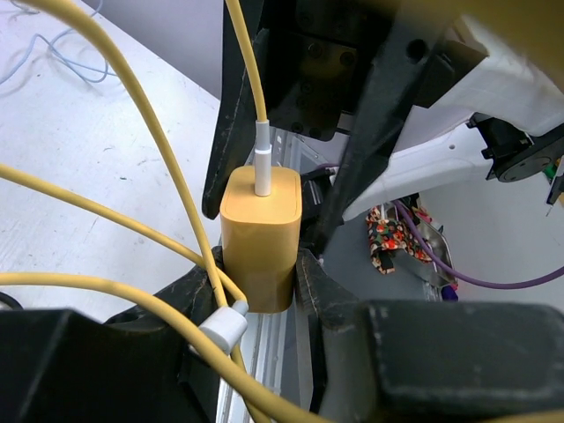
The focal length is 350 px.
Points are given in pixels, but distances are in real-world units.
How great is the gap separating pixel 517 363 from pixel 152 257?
43.0 cm

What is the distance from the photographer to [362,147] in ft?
0.417

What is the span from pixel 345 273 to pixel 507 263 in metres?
1.862

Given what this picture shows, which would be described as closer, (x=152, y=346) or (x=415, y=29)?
(x=152, y=346)

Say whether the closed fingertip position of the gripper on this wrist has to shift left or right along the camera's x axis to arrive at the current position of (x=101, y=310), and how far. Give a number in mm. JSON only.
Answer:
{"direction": "left", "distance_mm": 176}

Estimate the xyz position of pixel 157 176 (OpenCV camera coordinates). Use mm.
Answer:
(-165, -53, 482)

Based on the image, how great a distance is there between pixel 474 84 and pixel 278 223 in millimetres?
268

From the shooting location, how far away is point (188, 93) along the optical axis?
60.4cm

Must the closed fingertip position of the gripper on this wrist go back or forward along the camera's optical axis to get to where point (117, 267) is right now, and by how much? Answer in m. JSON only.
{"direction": "forward", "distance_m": 0.240}

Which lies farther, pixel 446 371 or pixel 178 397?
pixel 178 397

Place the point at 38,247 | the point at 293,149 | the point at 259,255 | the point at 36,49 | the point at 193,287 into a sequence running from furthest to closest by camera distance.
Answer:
the point at 293,149 → the point at 36,49 → the point at 38,247 → the point at 259,255 → the point at 193,287

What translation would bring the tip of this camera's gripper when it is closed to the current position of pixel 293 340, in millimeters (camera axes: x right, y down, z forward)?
(31, 167, 355)

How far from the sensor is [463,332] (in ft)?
0.107

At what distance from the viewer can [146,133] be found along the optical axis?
0.505 metres

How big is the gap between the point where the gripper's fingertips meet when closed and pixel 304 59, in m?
0.092

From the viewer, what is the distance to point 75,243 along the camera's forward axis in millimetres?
372

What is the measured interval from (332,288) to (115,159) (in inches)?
17.00

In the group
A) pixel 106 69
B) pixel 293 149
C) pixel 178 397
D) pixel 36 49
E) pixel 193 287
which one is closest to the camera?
pixel 178 397

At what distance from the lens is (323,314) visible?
75 millimetres

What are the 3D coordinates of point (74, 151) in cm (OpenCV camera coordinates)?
(-24.6, -7.8, 42.0)

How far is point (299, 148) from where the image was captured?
29.84 inches

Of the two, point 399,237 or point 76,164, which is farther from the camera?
point 399,237

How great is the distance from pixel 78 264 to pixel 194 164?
23.4 centimetres

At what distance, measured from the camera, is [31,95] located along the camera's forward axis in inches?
16.37

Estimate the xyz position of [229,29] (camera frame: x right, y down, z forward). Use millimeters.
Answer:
(-17, -70, 130)

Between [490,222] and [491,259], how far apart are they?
0.264 m

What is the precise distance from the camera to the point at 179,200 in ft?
1.599
